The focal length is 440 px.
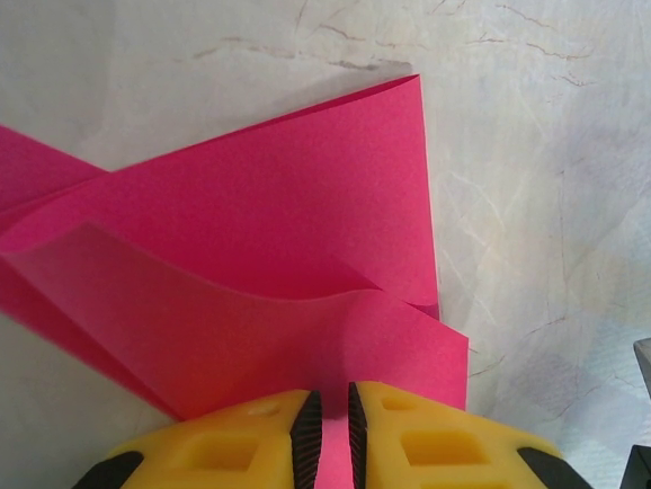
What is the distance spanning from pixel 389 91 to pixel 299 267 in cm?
3.5

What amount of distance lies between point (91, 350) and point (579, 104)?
0.421 ft

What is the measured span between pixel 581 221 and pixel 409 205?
0.272ft

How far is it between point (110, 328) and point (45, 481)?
25 millimetres

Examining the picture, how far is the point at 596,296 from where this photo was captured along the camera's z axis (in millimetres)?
167

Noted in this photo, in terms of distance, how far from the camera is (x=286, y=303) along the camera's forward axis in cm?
7.9

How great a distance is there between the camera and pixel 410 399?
3.13 inches

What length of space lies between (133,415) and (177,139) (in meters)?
0.043

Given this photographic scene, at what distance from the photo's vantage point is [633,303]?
0.641 feet

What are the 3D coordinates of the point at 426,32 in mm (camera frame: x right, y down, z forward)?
(19, -39, 80)

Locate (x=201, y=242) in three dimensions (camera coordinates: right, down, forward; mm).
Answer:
(-19, 0, 66)

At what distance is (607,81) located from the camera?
0.407 ft

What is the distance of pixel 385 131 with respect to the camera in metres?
0.079

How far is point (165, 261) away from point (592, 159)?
0.421 ft

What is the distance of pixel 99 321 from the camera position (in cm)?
6.1

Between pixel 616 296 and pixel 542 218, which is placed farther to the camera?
pixel 616 296

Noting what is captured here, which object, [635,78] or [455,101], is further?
[635,78]

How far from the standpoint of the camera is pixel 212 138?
0.063m

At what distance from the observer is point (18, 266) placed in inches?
2.09

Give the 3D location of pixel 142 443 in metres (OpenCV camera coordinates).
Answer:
(-0.027, 0.029, 0.065)

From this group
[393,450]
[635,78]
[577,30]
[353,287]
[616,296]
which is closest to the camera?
[393,450]

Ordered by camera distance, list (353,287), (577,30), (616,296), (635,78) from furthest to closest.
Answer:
(616,296)
(635,78)
(577,30)
(353,287)

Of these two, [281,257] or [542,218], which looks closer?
[281,257]
